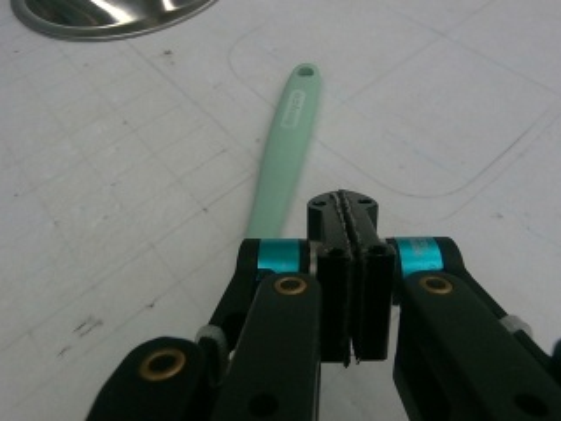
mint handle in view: yep
